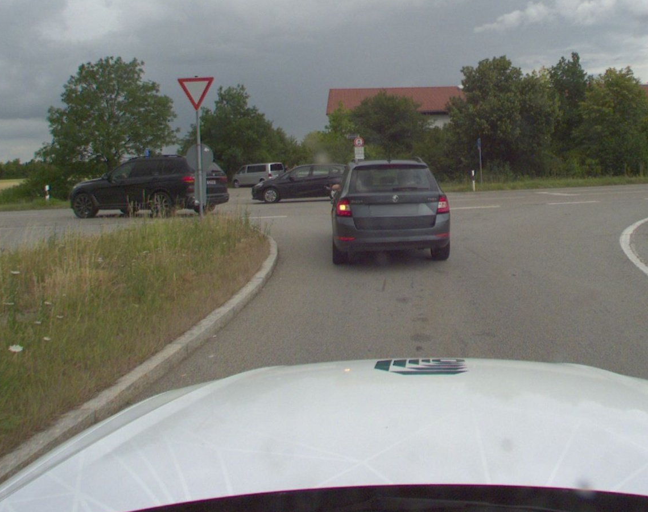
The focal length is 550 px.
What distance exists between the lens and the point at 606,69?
34008mm

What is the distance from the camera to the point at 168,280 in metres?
6.57

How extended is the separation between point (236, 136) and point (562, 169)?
27670 mm

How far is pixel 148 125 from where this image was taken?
34.4 meters

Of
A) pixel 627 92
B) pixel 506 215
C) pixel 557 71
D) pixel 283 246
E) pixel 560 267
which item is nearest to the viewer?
pixel 560 267

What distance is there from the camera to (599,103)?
33.7 meters

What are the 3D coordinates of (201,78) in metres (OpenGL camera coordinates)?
(-2.67, 3.86, -12.25)

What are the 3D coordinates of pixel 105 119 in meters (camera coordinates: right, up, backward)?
(-12.91, 8.28, -34.81)

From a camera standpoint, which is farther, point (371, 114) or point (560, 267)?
point (371, 114)

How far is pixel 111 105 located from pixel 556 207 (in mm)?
30814

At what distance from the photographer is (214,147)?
49.4 m

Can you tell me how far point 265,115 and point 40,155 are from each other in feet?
64.2

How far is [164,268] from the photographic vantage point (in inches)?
280

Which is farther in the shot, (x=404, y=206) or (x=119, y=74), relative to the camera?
(x=119, y=74)

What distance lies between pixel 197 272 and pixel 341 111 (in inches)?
1586

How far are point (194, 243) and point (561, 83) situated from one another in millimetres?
39236

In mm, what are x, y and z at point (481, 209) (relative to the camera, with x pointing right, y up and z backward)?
(4258, 1201, -14451)

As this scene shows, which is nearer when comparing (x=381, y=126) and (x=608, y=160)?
(x=608, y=160)

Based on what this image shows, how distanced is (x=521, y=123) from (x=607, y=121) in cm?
696

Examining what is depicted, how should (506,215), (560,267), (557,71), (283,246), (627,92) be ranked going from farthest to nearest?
(557,71)
(627,92)
(506,215)
(283,246)
(560,267)

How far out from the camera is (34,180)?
1370 inches

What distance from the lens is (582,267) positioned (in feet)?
22.7

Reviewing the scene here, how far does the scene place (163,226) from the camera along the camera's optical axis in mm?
10225
